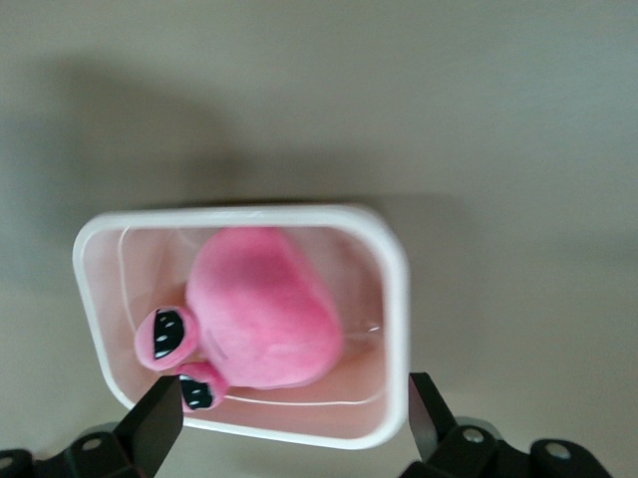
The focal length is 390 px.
[request] If I wanted my jaws lined up with the toy @ <264, 309>, how far would I slide sideways (centimeters)? No need to be exact.
[reply] Left by 4 cm
[request] How far is the toy @ <264, 309> beyond where the jaws currently end, along the gripper axis (centimeters)? No need to be exact.
[reply] 20 cm
